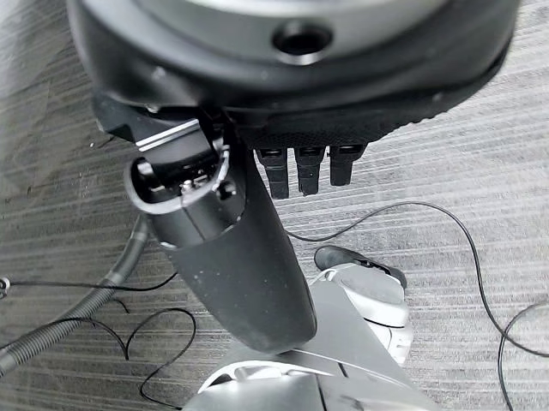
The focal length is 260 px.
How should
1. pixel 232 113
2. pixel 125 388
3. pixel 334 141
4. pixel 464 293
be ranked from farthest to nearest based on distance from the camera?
pixel 125 388 > pixel 464 293 > pixel 334 141 > pixel 232 113

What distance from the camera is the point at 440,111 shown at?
0.063 metres

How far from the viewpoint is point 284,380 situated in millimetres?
111

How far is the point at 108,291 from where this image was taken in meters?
0.671

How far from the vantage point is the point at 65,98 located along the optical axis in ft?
3.404

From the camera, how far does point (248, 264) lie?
0.079 metres

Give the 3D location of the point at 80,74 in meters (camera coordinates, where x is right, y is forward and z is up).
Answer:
(-0.779, 1.038, 0.560)

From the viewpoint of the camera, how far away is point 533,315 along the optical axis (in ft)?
1.558

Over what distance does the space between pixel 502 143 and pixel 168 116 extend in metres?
0.689

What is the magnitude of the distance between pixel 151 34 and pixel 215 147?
0.089 ft

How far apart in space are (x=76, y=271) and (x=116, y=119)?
3.287ft

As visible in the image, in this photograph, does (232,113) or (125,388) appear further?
(125,388)

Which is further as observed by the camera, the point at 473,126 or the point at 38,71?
the point at 38,71

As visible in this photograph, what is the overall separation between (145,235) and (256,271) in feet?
2.358

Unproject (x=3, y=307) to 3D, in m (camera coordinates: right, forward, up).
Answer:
(-0.985, 0.924, -0.344)

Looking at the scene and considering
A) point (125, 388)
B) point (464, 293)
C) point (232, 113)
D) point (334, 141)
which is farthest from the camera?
point (125, 388)

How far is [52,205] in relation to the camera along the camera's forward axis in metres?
0.940

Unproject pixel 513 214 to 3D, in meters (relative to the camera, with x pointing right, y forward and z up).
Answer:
(0.467, 0.505, -0.002)

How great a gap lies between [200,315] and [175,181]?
0.670m

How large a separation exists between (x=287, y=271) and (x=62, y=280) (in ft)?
3.493

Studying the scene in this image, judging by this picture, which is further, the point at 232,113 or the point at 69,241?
the point at 69,241

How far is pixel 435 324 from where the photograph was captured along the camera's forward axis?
520 mm

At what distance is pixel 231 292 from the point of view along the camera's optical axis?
8.2 centimetres
